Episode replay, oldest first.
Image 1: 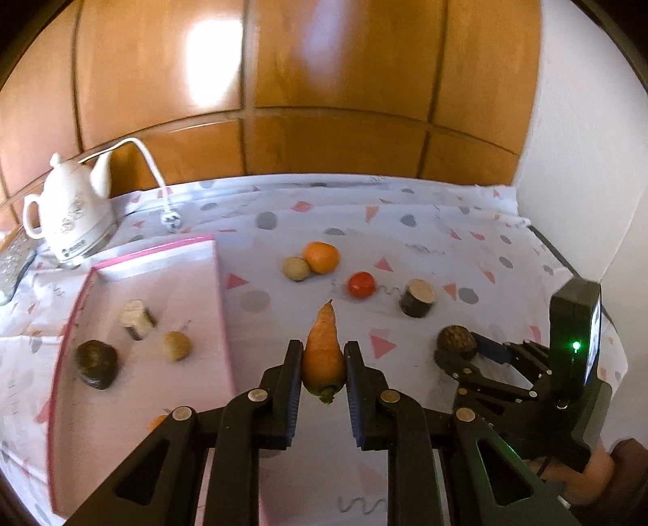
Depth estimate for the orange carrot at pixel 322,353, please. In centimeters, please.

10.8 centimeters.

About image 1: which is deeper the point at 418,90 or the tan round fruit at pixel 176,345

The point at 418,90.

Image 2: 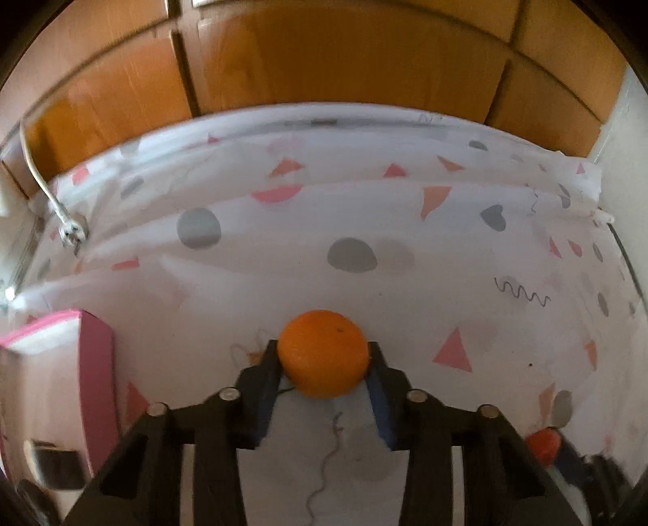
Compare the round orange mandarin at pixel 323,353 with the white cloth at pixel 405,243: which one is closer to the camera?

The round orange mandarin.

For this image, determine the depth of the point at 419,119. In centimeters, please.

22.6 centimeters.

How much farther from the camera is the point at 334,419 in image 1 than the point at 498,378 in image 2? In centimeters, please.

4.8 centimeters.

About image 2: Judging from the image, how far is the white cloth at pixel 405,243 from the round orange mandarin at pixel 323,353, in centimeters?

9.9 centimeters.

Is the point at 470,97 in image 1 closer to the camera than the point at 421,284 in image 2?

No.

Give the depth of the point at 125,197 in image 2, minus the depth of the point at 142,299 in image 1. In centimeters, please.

-4.7 centimeters.

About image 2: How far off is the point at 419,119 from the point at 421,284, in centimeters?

21.2 centimeters.

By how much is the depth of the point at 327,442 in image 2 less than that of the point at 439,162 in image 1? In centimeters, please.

39.6 centimeters.

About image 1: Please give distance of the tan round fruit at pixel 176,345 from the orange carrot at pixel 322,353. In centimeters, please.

13.7 centimeters.

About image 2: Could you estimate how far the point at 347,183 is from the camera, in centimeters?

14.8 centimeters.

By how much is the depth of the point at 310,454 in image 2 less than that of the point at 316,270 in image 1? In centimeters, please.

17.9 centimeters.

